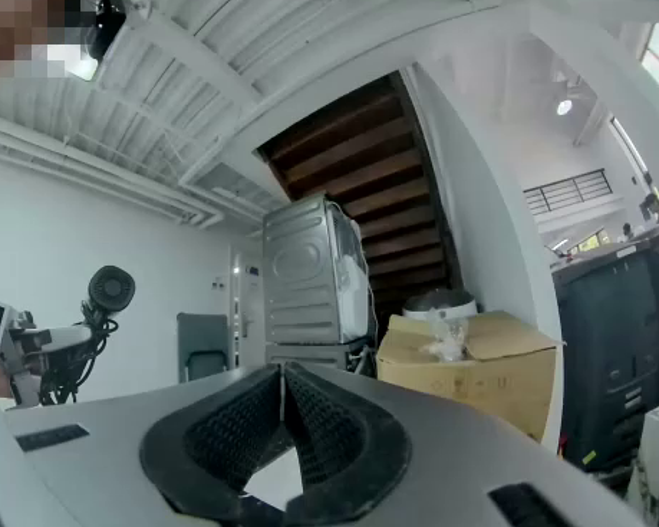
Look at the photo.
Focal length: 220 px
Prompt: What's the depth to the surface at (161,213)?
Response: 200.2 cm.

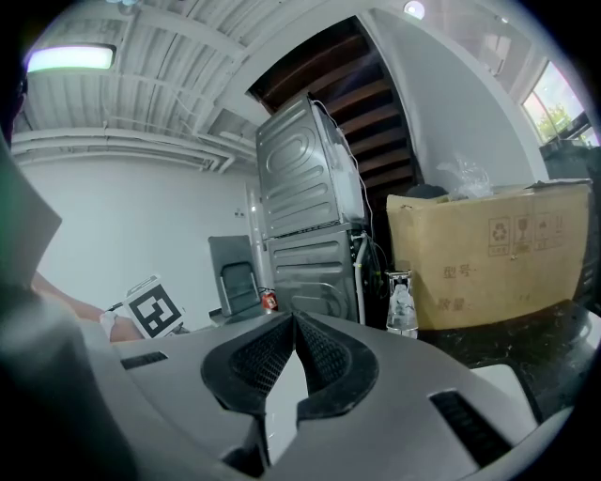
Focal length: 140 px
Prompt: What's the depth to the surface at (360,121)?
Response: 123.1 cm.

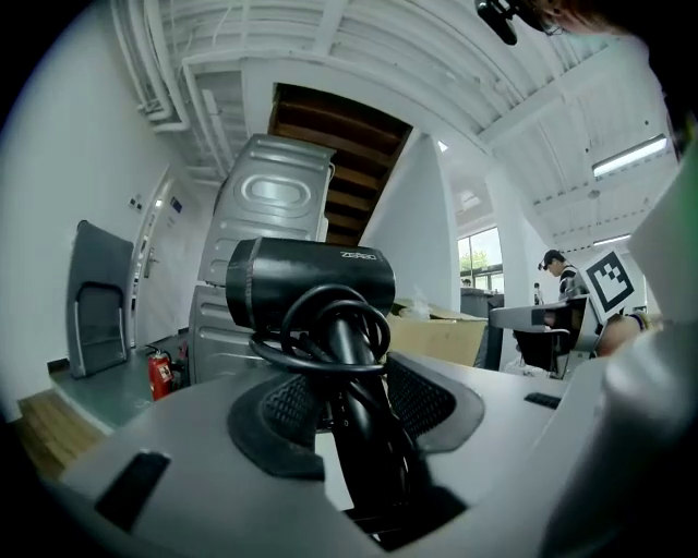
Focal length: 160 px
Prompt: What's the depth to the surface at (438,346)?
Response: 54.2 cm.

